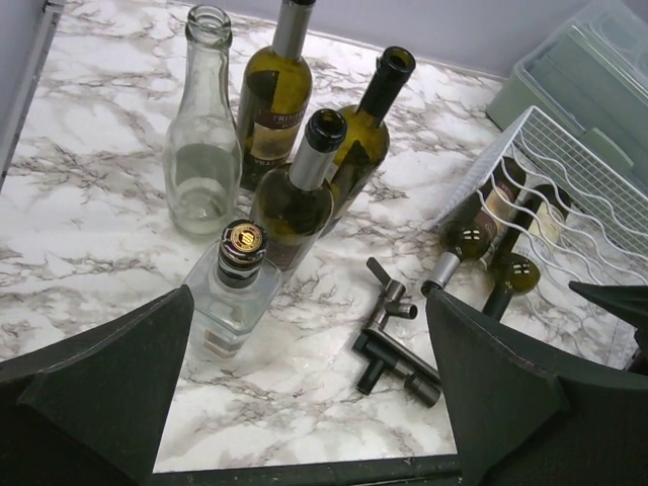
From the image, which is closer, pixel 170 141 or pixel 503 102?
pixel 170 141

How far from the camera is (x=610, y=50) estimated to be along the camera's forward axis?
24.15 inches

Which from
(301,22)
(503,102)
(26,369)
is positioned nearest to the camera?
(26,369)

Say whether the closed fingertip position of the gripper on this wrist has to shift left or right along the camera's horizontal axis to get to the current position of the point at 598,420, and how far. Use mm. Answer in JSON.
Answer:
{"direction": "right", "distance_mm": 46}

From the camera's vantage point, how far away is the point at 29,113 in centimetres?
51.7

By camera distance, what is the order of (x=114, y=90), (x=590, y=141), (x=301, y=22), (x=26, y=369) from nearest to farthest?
(x=26, y=369) → (x=301, y=22) → (x=114, y=90) → (x=590, y=141)

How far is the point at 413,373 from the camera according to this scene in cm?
51.2

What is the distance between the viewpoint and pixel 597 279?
2.305 ft

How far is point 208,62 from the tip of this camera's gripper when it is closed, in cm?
22.5

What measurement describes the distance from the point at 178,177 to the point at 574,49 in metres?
0.639

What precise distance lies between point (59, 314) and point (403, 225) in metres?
0.472

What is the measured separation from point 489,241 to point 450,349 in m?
0.489

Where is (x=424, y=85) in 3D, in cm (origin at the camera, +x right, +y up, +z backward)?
(19.1, 31.8, -77.3)

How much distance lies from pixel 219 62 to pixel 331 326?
1.135ft

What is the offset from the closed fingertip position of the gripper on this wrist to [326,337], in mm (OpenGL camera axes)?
(6, -98, -369)

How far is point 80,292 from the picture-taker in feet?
1.485

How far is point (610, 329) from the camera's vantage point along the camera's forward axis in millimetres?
667

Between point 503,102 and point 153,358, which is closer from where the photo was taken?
point 153,358

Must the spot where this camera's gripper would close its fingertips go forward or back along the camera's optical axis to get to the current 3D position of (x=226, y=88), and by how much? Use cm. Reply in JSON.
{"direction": "forward", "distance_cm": 18.0}

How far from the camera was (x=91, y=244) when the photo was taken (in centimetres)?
47.6

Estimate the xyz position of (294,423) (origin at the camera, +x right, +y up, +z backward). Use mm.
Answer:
(-39, -207, -466)

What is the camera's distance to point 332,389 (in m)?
0.494

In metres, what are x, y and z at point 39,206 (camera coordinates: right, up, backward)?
(-0.348, 0.051, -0.475)

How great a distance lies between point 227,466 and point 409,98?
0.662 meters

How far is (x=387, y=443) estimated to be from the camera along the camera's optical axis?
19.21 inches

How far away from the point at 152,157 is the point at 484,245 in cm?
48.2

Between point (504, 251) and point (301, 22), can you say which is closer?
point (301, 22)
